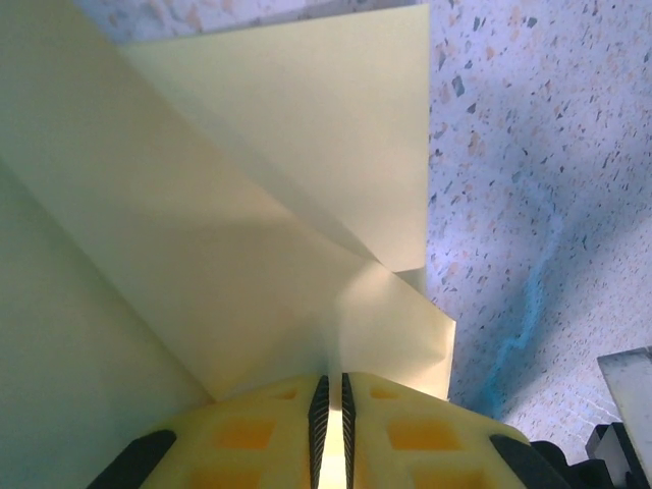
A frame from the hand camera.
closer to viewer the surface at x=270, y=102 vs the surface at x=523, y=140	the surface at x=270, y=102
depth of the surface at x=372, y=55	70 millimeters
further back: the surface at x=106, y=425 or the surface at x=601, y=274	the surface at x=601, y=274
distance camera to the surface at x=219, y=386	74 millimeters
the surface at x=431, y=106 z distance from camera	83 millimeters
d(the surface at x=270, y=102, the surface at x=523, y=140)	79 millimeters
